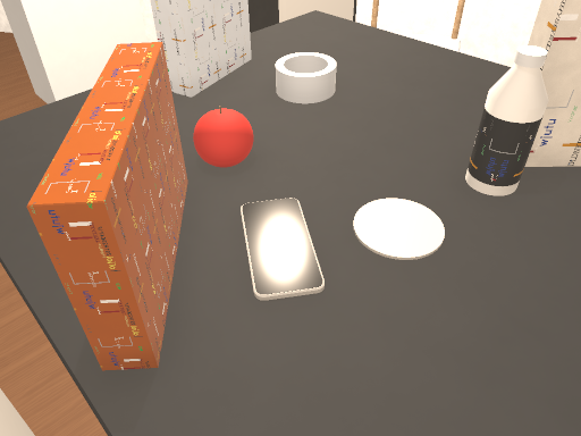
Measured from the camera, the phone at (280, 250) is 21.1 inches away.
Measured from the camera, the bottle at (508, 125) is 21.9 inches away.
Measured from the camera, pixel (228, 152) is 24.8 inches away.
